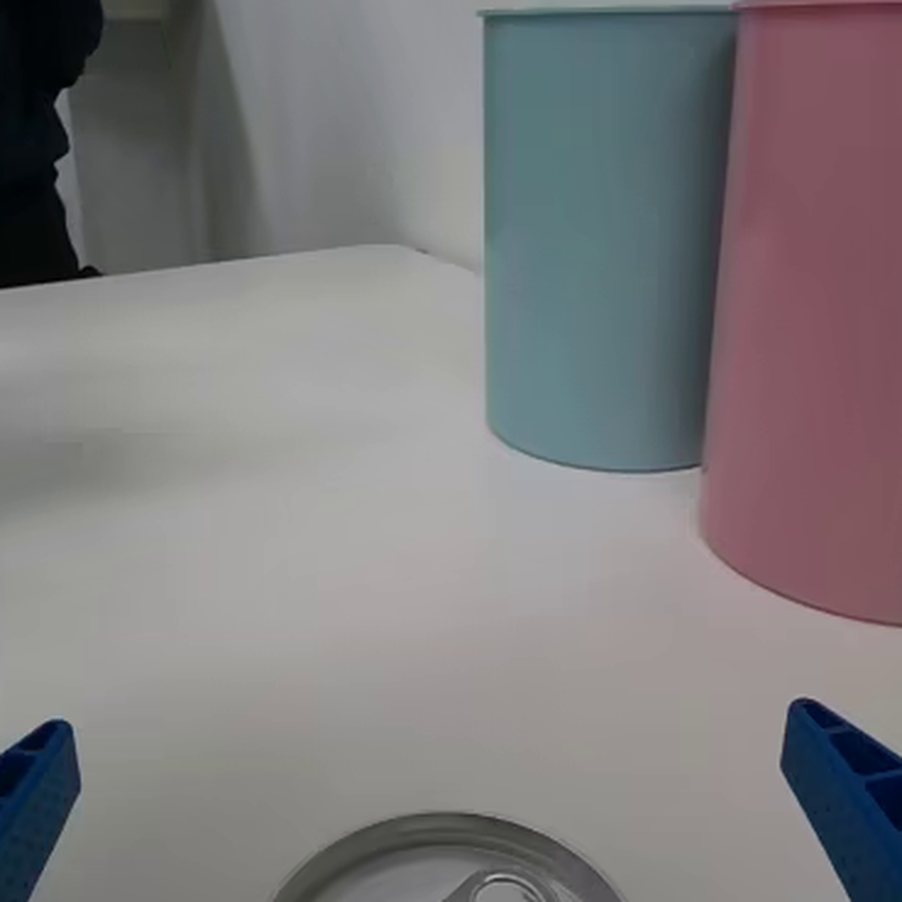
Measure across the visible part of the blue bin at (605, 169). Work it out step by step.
Physical span ≈ 21.5 cm
Edge pixels: (609, 11), (609, 468)
Span in the image = 468 - 11 = 457 px
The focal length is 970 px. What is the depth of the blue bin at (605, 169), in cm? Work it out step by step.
Depth = focal length * physical span / span in the image = 970 * 21.5 / 457 = 45.6 cm
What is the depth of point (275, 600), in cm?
39.4
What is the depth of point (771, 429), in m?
0.371
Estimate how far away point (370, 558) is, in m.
0.423
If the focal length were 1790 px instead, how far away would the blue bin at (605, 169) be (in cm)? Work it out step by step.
Depth = focal length * physical span / span in the image = 1790 * 21.5 / 457 = 84.2 cm
